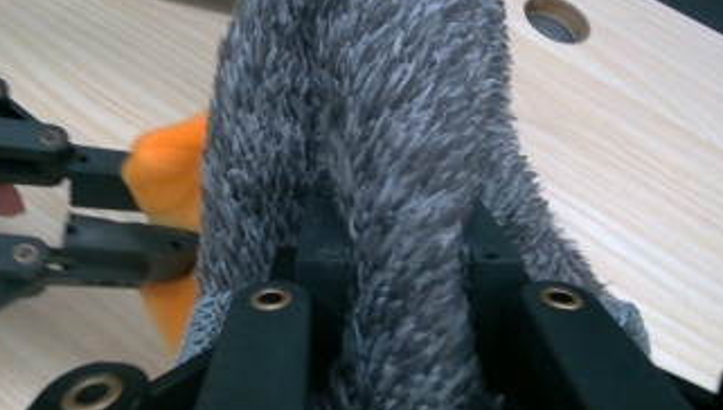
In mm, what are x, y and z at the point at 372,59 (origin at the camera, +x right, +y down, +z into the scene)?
(2, -24, 82)

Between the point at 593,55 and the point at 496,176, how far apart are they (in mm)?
289

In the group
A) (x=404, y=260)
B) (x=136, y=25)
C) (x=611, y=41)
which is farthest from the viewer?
(x=611, y=41)

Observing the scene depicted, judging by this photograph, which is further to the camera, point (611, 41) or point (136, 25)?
point (611, 41)

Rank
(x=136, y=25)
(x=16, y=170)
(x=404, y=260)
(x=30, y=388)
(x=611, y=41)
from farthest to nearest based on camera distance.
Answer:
(x=611, y=41), (x=136, y=25), (x=30, y=388), (x=16, y=170), (x=404, y=260)

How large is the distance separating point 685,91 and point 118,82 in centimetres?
36.1

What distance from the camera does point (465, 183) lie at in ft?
0.263

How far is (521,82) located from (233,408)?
299 mm

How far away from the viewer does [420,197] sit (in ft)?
0.255

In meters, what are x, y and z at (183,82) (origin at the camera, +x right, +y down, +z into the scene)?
(-0.095, -0.066, 0.257)

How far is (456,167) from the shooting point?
80 mm

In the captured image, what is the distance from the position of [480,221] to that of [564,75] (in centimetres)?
27.4

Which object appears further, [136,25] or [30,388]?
[136,25]

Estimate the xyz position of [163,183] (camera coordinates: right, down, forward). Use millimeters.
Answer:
(-51, -6, 125)

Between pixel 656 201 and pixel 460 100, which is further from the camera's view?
pixel 656 201

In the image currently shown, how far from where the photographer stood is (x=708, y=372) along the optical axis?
0.238m

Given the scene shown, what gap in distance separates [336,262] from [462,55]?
41 mm

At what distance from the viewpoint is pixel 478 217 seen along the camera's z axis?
87mm

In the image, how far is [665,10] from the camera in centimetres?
38.4

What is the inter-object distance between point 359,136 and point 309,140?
0.013 meters

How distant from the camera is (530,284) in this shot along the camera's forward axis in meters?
0.074

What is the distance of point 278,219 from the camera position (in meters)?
0.091

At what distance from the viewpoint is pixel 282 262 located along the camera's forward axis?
86mm
